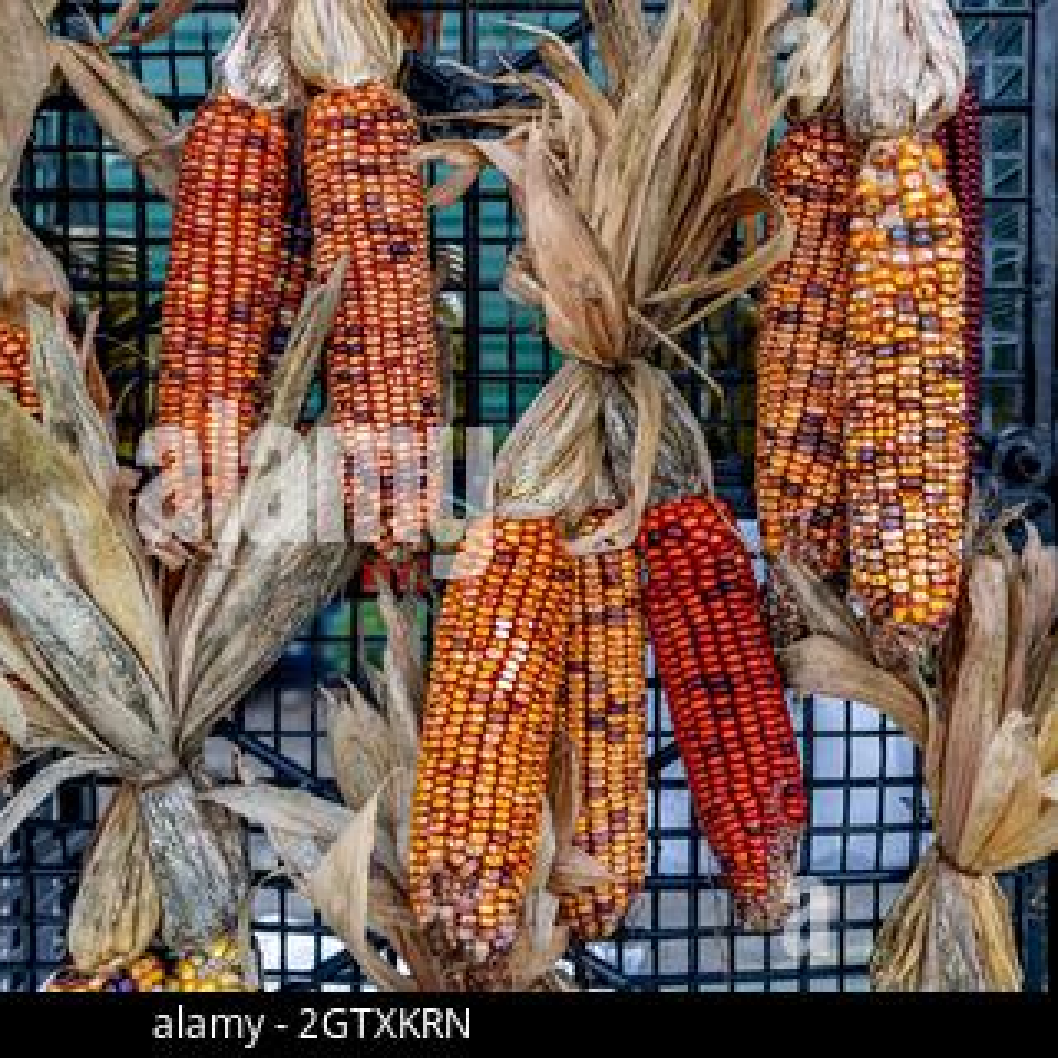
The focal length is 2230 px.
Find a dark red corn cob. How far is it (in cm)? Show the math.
Position in the image: (725, 702)
Edges: (682, 500), (775, 927)
Apparent span = √((775 − 682)² + (927 − 500)²) = 437 px
Real span ≈ 15.4 cm
Depth = focal length × real span ÷ apparent span = 2230 × 15.4 ÷ 437 = 78.6 cm
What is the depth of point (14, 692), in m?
0.747
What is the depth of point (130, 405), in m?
0.923
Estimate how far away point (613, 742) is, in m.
0.784
